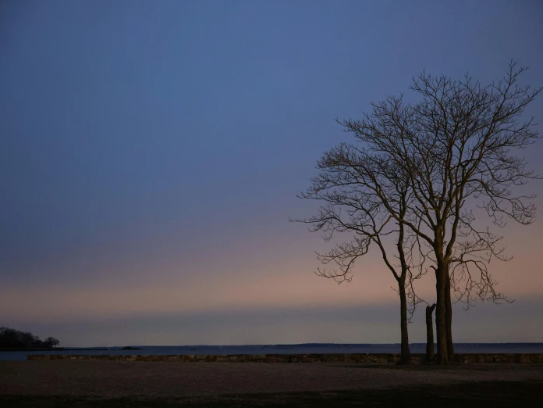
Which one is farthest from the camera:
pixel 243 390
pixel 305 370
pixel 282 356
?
pixel 282 356

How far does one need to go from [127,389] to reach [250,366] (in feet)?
19.6

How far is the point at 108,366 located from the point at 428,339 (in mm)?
11477

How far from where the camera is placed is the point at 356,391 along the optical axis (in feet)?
41.8

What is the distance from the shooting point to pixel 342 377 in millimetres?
15172

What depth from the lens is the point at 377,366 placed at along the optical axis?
2181 cm

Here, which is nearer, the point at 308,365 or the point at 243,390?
the point at 243,390

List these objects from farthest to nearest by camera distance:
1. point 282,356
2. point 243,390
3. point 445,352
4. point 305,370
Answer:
point 282,356
point 445,352
point 305,370
point 243,390

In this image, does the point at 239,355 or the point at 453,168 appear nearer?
the point at 453,168

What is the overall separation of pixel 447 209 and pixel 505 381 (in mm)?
8222

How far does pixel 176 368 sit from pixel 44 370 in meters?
3.74

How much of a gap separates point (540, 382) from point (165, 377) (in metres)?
9.21

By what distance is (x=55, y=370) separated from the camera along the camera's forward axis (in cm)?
1746

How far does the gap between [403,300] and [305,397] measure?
1211cm

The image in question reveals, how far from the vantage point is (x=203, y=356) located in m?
25.4

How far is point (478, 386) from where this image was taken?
13.7 meters

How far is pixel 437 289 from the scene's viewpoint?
21.5 m

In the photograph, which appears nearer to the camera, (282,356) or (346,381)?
(346,381)

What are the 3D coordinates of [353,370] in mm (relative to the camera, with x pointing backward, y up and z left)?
(-17579, -4823, -2373)

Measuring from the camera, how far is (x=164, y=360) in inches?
959

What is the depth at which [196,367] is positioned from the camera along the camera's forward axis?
1820cm

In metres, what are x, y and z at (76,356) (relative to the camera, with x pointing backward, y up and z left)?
(-26.13, -6.52, 8.36)

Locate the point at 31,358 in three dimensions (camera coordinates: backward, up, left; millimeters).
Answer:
(-24430, -6184, 9626)
